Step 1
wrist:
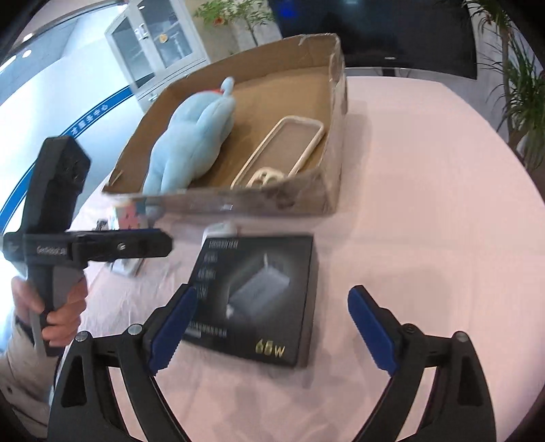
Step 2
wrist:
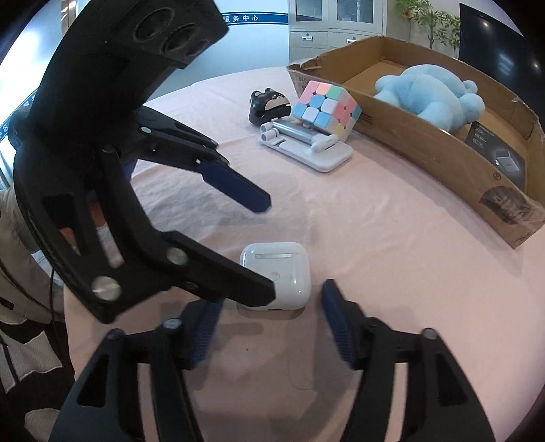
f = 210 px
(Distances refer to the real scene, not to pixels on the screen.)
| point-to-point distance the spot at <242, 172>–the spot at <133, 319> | 6.7 inches |
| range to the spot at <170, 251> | 2.6 inches |
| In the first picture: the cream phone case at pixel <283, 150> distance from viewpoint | 10.7 inches |
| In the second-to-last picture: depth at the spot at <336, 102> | 7.3 inches |
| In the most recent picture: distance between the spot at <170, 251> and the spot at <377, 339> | 3.3 inches |
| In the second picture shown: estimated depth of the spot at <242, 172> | 8.3 inches |
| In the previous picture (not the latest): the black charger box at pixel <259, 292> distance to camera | 5.4 inches |
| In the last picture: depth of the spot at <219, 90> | 19.4 inches |
